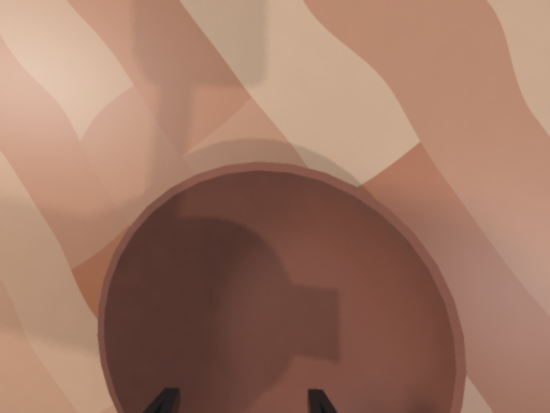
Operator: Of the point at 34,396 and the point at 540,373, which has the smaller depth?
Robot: point at 540,373
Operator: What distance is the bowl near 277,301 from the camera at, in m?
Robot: 0.178
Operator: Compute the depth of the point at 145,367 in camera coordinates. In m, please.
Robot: 0.174
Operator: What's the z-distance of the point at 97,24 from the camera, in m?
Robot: 0.194
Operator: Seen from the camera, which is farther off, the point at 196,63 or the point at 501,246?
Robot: point at 196,63
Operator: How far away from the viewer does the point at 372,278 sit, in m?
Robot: 0.162
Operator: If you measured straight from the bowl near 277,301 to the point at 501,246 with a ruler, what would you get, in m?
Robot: 0.093
